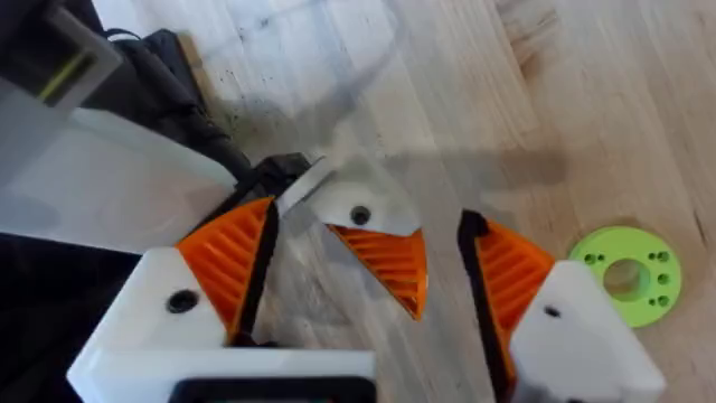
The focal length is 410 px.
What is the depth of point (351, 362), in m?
0.111
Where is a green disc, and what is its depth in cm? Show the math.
Pixel: (624, 251)
Opposite edges: (600, 229), (669, 310)
Apparent size = √((669 - 600)² + (310 - 229)²) = 106 px
Physical size ≈ 8.9 cm
Distance = focal length × physical size / apparent size = 410 × 8.9 / 106 = 34.4 cm
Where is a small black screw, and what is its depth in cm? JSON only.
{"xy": [359, 213], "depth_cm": 21.8}
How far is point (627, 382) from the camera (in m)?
0.093
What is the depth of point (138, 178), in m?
0.171
